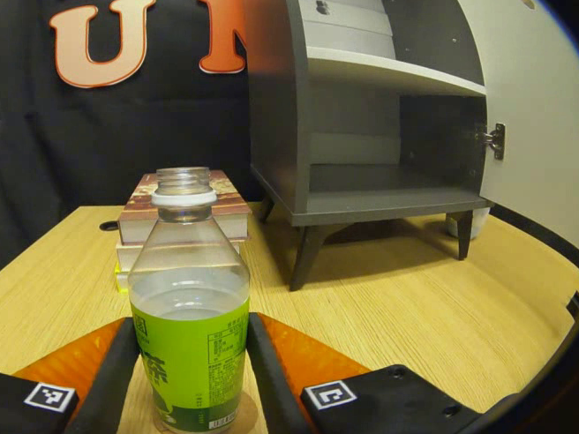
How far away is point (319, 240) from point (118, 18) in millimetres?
799

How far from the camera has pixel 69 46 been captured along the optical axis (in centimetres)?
45.6

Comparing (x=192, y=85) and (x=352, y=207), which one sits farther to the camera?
(x=192, y=85)

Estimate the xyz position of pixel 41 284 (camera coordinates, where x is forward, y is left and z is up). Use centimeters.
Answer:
(28.2, 34.4, -12.8)

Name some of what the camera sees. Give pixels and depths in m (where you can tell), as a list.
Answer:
- round coaster (244, 422)
- wooden table (403, 322): 0.334 m
- green-labelled bottle (189, 313): 0.104 m

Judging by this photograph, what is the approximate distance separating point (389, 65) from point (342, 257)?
345 mm

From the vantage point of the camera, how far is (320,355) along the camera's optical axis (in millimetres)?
109

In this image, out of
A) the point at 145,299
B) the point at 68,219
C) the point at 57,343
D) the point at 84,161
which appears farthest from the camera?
the point at 84,161

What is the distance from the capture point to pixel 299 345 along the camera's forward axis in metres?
0.118

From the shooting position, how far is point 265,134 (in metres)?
0.453

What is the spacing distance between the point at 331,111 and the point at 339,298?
403mm

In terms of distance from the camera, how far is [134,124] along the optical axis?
0.614m

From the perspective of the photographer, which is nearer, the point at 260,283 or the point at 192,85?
the point at 260,283

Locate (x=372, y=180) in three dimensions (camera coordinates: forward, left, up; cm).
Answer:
(48.5, -15.0, 6.8)

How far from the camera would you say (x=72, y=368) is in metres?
0.070

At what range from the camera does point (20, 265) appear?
0.992 feet

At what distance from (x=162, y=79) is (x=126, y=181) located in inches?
13.25

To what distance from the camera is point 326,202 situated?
36.1 cm
